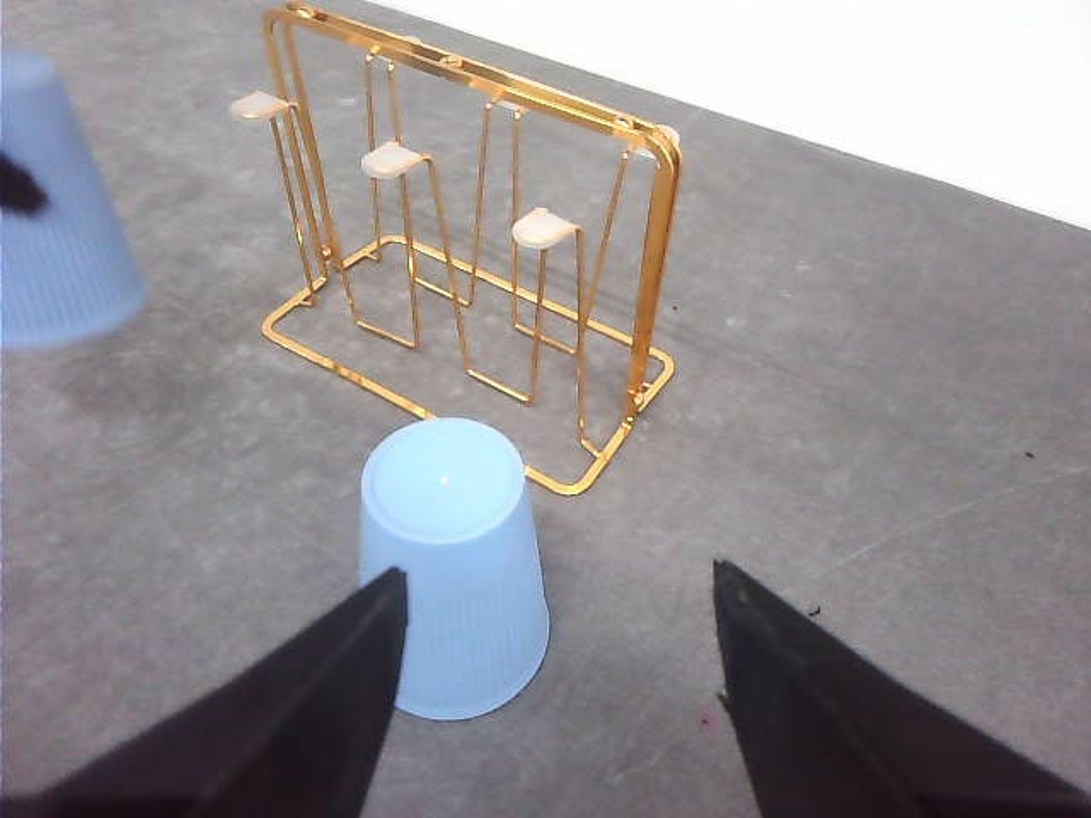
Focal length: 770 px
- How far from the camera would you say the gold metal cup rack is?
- It's about 52.1 cm away.
